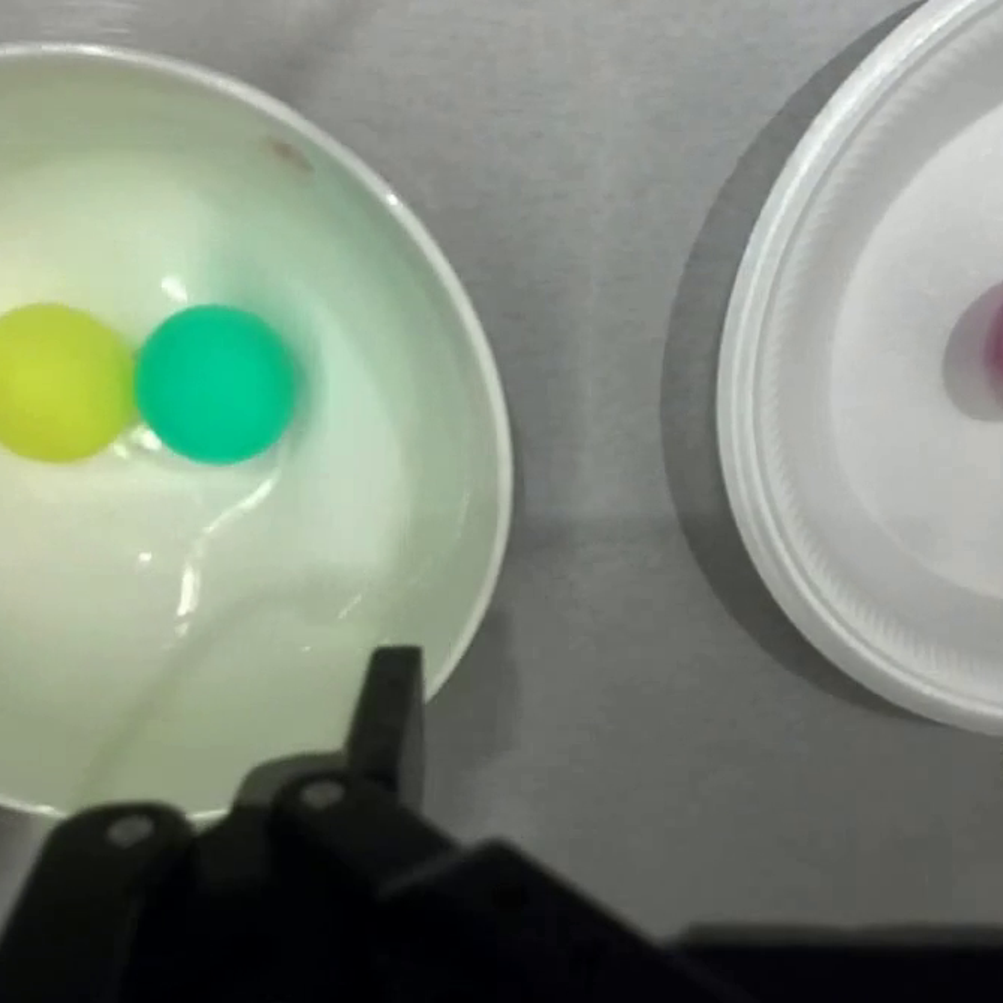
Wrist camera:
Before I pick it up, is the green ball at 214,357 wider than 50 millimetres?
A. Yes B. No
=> B
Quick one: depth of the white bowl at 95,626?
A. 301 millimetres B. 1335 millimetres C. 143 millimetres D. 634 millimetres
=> A
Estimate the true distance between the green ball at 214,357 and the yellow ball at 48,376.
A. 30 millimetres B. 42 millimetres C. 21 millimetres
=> B
